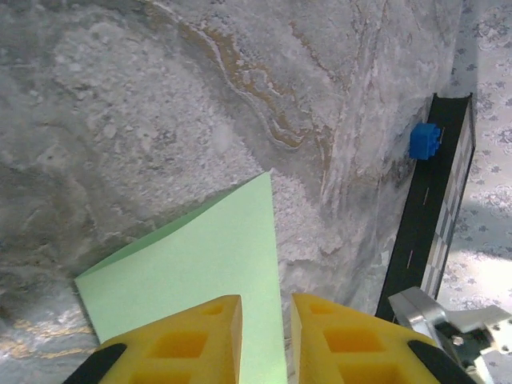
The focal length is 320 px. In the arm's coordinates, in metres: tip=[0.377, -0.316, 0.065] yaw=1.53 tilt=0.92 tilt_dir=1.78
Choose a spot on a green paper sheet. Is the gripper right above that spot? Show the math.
Green paper sheet: at (216, 252)
Going straight down, the gripper lands at: (168, 264)
Gap right in the image ≈ 0.025 m
Gap up in the image ≈ -0.004 m
Image right, in the arm's axes = (cos(yaw), sin(yaw)) = (cos(1.53), sin(1.53)) = (0.041, 0.999)
Image up, in the arm's axes = (-sin(yaw), cos(yaw)) = (-0.999, 0.041)
Move = gap right × image right + gap up × image up = 0.025 × (0.041, 0.999) + (-0.004) × (-0.999, 0.041) = (0.005, 0.025) m
New position = tip + move = (0.377, -0.316) + (0.005, 0.025) = (0.382, -0.291) m
Distance to move = √(0.005² + 0.025²) = 0.025 m
Lined up (within 0.02 m)? 0.025 ≥ 0.02, so no
